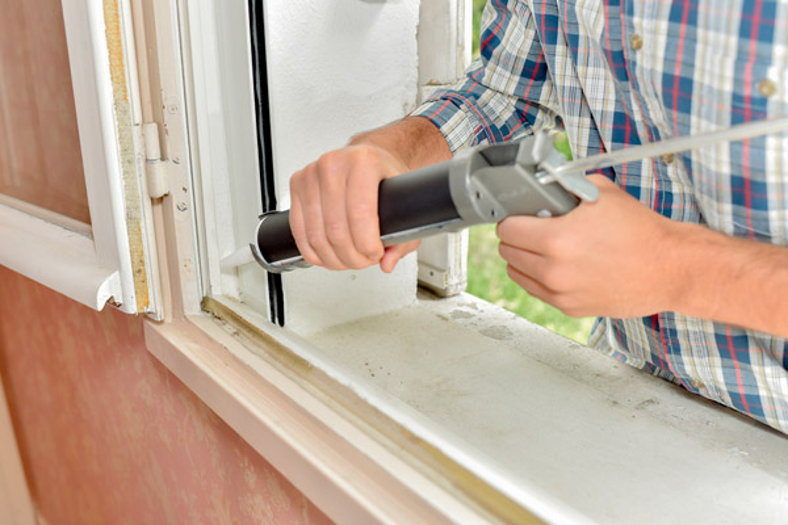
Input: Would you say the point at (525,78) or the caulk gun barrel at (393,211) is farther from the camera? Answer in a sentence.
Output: The more distant is the point at (525,78).
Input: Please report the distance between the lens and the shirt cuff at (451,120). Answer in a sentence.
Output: Its depth is about 1.26 metres.
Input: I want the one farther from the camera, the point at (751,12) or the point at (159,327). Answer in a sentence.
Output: That's the point at (159,327).
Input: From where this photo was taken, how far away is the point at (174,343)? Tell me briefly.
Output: Around 1.25 metres.
